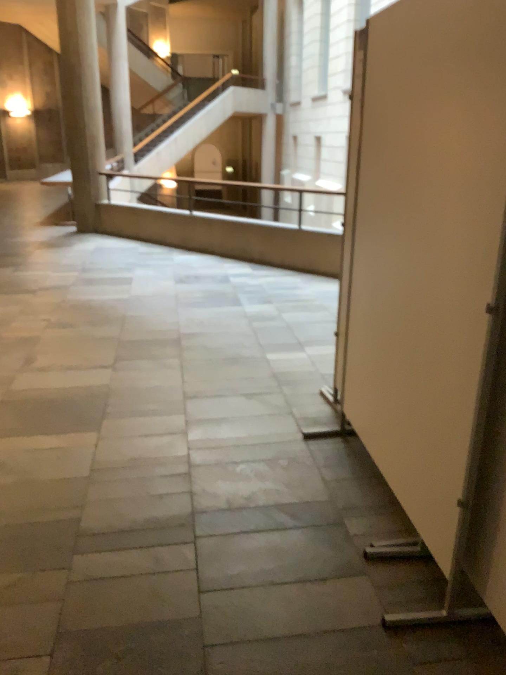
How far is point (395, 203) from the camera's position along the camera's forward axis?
6.88 ft

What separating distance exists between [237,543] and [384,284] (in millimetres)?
1155

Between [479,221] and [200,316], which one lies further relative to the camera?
[200,316]

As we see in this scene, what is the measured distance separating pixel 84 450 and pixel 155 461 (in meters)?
0.38

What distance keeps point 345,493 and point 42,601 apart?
1.27 meters

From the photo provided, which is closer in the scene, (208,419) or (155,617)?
(155,617)

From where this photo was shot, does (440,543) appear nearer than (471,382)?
No

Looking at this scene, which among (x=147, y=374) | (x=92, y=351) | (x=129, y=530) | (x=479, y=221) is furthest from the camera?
(x=92, y=351)

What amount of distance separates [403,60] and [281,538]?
1.81 metres

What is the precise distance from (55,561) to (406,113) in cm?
204

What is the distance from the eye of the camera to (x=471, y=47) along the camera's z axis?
1.53m

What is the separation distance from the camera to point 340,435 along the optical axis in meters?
2.94

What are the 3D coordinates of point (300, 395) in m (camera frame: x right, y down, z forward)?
(0.28, 0.36, 3.41)

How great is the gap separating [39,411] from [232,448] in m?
1.16

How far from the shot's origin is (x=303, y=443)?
2.89 metres

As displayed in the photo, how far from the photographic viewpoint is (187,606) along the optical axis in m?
1.88

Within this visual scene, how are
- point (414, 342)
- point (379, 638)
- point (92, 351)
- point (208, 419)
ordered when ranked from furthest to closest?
point (92, 351), point (208, 419), point (414, 342), point (379, 638)

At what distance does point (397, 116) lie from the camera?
80.4 inches

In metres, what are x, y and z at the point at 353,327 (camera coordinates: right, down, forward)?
(0.47, -0.04, 2.70)

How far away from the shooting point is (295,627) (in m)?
1.79

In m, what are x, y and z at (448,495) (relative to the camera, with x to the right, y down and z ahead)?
(0.61, 0.50, 1.77)

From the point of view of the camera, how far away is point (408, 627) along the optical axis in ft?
5.93

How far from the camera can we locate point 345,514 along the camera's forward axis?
2350 millimetres
